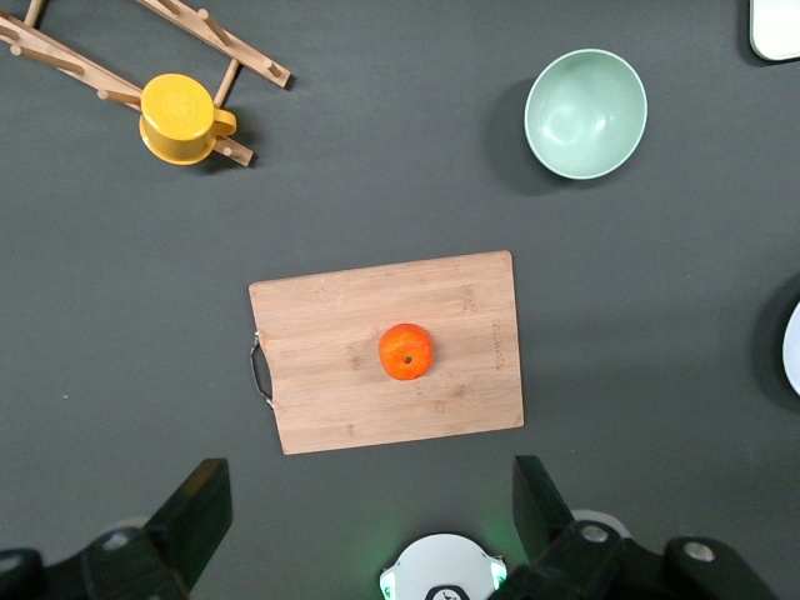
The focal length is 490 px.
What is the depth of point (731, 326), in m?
0.636
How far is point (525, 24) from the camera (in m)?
0.554
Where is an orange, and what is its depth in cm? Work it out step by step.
Position in the image: (404, 346)
Opposite edges: (406, 324), (406, 379)
Apparent span = 379 − 324 = 55 px
Actual span ≈ 6.6 cm
Distance from the camera = focal length × actual span ÷ apparent span = 490 × 6.6 ÷ 55 = 58.8 cm
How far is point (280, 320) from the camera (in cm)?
61.7
